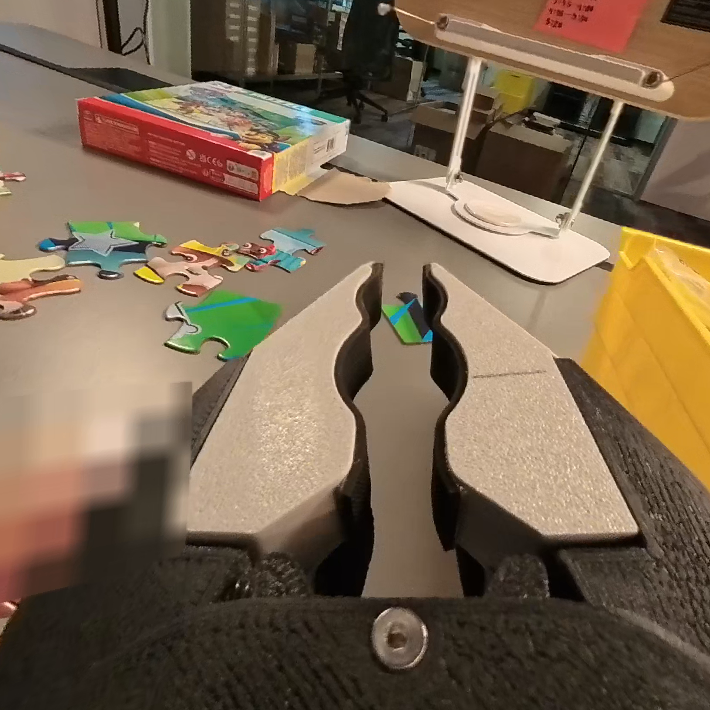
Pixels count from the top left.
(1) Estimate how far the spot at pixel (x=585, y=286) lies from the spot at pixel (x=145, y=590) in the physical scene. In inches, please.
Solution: Looks like 16.4 inches.
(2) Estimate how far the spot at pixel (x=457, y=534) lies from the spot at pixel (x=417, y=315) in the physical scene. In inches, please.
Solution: Looks like 9.6 inches.
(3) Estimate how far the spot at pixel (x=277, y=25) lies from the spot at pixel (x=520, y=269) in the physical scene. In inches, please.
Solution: Looks like 168.0 inches.
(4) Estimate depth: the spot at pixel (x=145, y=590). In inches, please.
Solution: Depth: 2.5 inches.
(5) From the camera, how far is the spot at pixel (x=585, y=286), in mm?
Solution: The spot at pixel (x=585, y=286) sits about 398 millimeters away.
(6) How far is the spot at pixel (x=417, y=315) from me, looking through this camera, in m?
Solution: About 0.314 meters.
